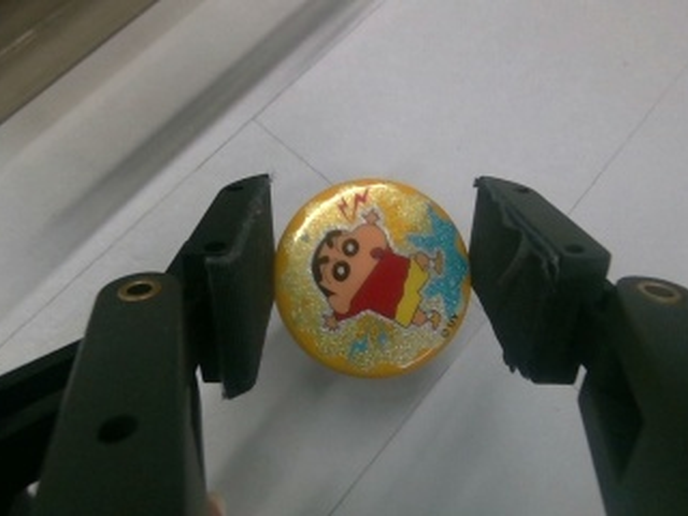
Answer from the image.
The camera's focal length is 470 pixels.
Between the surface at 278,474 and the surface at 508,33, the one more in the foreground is the surface at 278,474.
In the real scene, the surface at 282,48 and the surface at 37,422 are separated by 131 millimeters, point to point.
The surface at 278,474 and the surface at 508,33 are 156 millimeters apart.
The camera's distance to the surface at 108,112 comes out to 144 millimeters.
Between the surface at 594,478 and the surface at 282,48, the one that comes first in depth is the surface at 594,478.
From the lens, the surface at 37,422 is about 64 millimeters away.
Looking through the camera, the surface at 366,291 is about 100 millimeters away.
